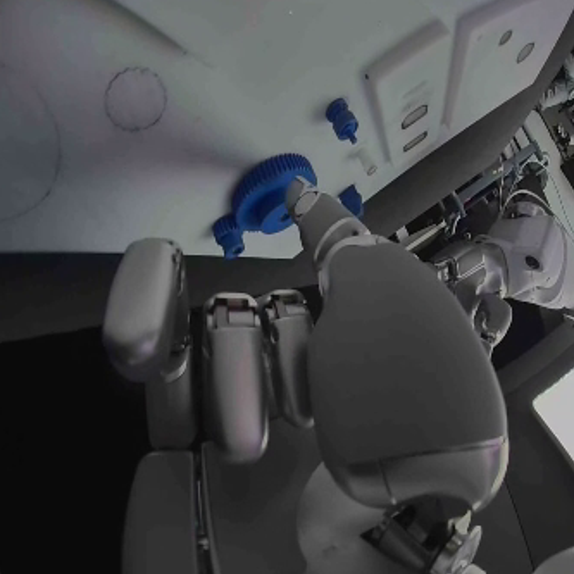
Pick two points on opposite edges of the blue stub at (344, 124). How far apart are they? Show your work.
Real size ≈ 2.2 cm
Opposite edges: (332, 103), (354, 142)
Apparent size = √((354 − 332)² + (142 − 103)²) = 45 px
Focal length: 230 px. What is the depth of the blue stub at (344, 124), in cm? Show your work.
Depth = focal length × real size ÷ apparent size = 230 × 2.2 ÷ 45 = 11.2 cm
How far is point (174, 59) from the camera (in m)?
0.055
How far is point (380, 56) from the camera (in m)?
0.097
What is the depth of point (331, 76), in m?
0.098
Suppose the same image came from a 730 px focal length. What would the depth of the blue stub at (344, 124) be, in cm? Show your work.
Depth = focal length × real size ÷ apparent size = 730 × 2.2 ÷ 45 = 35.7 cm
